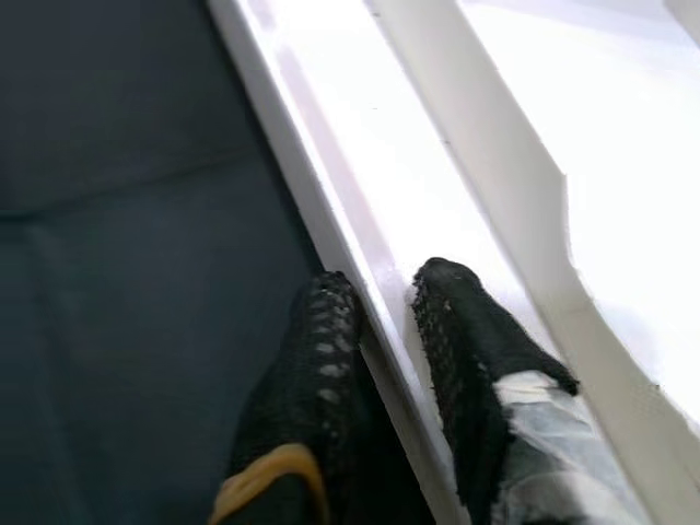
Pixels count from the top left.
I want the one farther from the camera, the surface at <175, 284> or the surface at <418, 85>.
=> the surface at <418, 85>
Tell me the distance from the viewpoint to the surface at <121, 230>. Roughly is fine.
=> around 125 millimeters
So how far away from us is the surface at <199, 258> in this picture? Roughly is fine.
=> around 126 millimeters
Which one is farther, camera-wise: the surface at <60, 389> or the surface at <310, 35>?
=> the surface at <310, 35>
Depth to the surface at <132, 388>, please. Roughly is fine.
=> around 109 millimeters
How far would I have to move to get from the surface at <60, 389> to the surface at <310, 35> in a straight line? Roughly is fine.
=> around 134 millimeters
